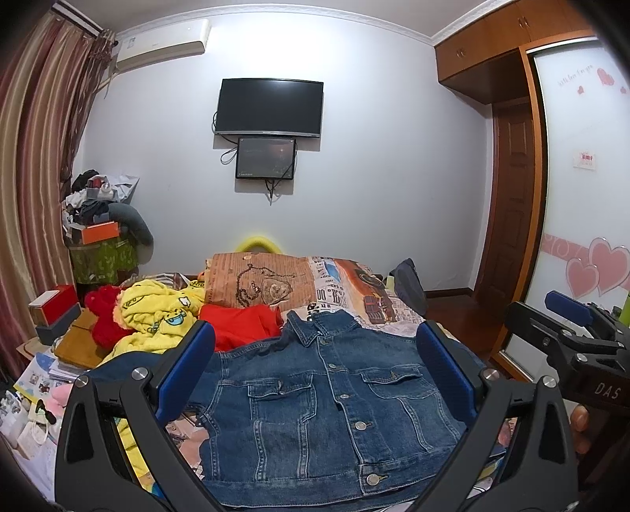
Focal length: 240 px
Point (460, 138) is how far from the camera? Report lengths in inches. 69.5 inches.
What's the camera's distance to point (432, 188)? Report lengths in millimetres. 1851 millimetres.
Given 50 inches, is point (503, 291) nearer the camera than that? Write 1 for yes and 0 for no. 0
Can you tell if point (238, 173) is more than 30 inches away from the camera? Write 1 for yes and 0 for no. 1
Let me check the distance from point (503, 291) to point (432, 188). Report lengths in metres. 1.163 metres.
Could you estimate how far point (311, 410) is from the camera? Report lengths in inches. 13.0 inches.
